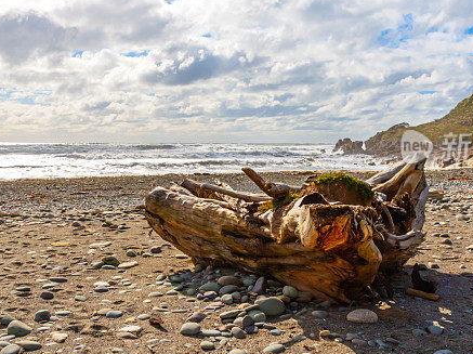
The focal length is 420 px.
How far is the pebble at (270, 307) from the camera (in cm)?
407.0
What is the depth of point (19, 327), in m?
3.893
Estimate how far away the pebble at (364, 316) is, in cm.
377.5
